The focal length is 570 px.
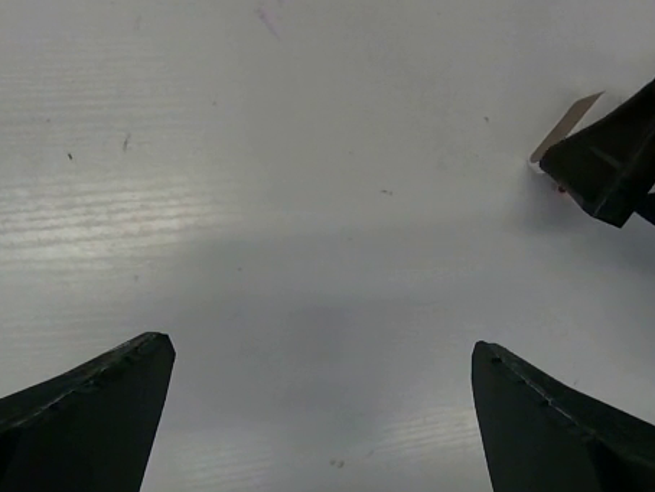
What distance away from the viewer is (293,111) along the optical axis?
1.035 ft

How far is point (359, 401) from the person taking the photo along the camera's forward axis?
324 mm

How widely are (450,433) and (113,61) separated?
281mm

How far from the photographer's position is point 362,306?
32.5 centimetres

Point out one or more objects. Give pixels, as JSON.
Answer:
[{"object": "stapler", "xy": [570, 124]}]

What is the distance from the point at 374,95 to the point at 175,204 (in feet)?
0.413

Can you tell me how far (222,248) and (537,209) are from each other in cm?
19.3

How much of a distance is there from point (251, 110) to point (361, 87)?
0.063 m

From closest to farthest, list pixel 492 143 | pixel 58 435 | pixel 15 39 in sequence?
pixel 58 435
pixel 15 39
pixel 492 143

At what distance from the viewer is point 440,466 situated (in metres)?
0.336

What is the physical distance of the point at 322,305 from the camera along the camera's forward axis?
31.9 centimetres

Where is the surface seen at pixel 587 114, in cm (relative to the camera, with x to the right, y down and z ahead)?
(15.2, -7.6, 33.2)

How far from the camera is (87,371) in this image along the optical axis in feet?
0.371

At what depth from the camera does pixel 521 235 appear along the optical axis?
348mm

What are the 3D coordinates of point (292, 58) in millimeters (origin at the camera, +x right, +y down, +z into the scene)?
(-19, -101, 315)

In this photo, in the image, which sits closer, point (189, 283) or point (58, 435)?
point (58, 435)

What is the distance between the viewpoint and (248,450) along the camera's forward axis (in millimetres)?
309
